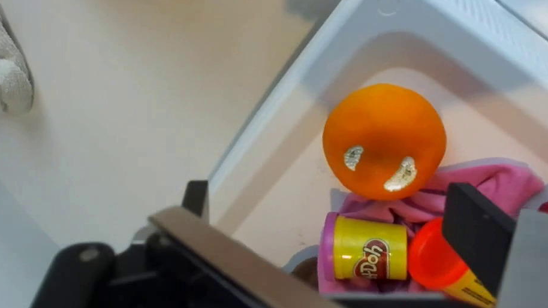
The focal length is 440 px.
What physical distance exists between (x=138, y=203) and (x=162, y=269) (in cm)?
58.8

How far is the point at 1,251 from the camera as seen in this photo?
1.061 metres

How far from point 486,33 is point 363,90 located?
0.256ft

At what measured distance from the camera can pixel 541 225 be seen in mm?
128

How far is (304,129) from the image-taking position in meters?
0.337

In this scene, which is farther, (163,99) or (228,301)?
(163,99)

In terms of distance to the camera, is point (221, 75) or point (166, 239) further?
point (221, 75)

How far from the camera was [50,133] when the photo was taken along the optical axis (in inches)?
25.87

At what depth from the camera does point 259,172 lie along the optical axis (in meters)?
0.368

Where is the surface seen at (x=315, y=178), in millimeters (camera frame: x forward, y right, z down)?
(361, 33, 20)

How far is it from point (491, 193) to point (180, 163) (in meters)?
0.399

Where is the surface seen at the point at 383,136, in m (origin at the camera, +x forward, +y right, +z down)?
(0.268, 0.065, -0.011)

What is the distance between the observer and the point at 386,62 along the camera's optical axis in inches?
11.58

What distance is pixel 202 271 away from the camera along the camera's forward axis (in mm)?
93

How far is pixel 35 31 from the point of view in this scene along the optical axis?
1.872 ft

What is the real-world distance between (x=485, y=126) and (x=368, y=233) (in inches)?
4.14

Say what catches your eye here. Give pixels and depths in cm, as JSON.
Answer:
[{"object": "yellow Play-Doh can", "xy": [372, 248], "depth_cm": 30.9}, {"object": "orange ball", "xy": [384, 139], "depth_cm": 26.8}]

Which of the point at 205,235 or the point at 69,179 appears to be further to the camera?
the point at 69,179
